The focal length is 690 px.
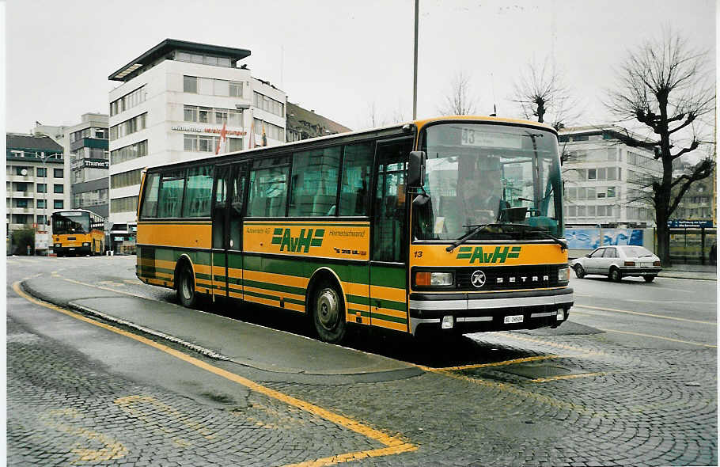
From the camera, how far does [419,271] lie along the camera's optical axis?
8188 mm

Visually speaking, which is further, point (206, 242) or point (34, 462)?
point (206, 242)

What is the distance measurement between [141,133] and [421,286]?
52.0ft

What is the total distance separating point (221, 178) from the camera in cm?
1320

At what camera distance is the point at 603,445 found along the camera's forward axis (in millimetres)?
5301

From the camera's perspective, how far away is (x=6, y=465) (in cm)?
508

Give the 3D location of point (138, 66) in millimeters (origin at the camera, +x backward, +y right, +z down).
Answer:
(-11742, -3777, -2848)

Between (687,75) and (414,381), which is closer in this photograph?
(414,381)

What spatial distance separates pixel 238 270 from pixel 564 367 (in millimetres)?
6421

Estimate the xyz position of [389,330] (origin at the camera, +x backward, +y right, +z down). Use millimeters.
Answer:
(-8789, 378, 1235)

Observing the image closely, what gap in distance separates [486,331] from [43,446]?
16.5 feet

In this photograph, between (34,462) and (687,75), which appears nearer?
(34,462)

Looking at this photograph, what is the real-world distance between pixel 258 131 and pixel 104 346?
2083 inches

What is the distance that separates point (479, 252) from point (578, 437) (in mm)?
3111

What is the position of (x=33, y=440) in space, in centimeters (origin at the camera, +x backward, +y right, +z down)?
(-540, -256, 162)

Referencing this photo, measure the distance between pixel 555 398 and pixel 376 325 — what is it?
2.87 meters

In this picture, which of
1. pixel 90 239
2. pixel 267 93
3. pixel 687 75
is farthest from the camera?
pixel 90 239

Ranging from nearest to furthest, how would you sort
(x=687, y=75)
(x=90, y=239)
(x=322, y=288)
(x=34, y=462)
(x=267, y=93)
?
(x=34, y=462) < (x=322, y=288) < (x=687, y=75) < (x=267, y=93) < (x=90, y=239)

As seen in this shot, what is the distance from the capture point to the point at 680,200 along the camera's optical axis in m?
31.5

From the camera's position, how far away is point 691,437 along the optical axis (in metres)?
5.57

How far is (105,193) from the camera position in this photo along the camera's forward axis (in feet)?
71.8

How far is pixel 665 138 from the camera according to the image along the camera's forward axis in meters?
28.2

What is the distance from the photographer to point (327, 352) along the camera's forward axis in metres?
9.09
